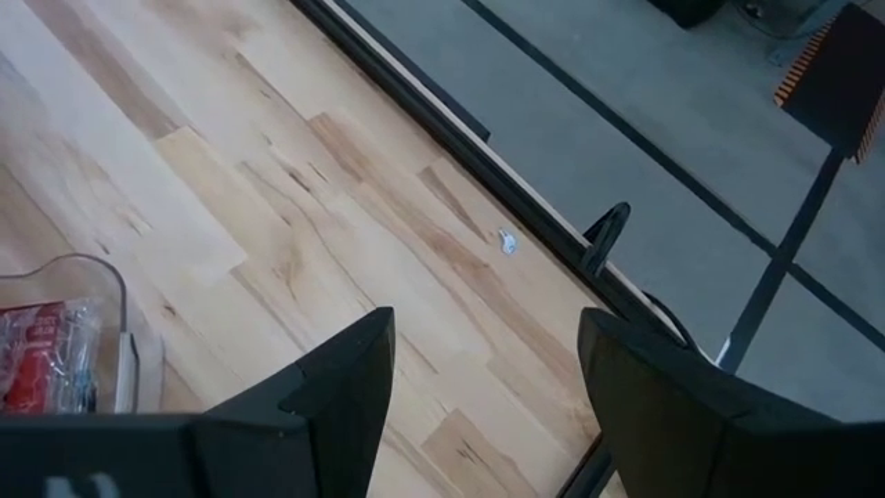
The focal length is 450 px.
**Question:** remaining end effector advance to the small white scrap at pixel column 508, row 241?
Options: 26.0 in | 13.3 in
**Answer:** 13.3 in

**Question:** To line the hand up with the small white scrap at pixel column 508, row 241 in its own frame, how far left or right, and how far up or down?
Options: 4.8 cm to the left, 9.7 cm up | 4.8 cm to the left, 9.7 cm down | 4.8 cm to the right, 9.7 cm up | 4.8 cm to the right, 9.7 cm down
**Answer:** 4.8 cm to the right, 9.7 cm down

